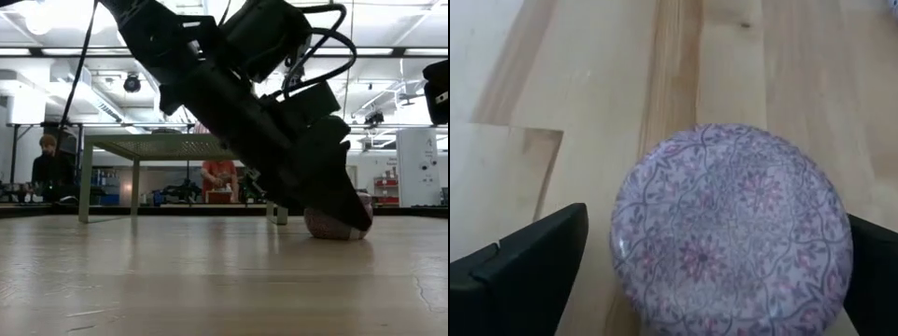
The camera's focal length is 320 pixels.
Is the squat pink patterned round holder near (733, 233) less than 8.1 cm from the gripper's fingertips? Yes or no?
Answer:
yes
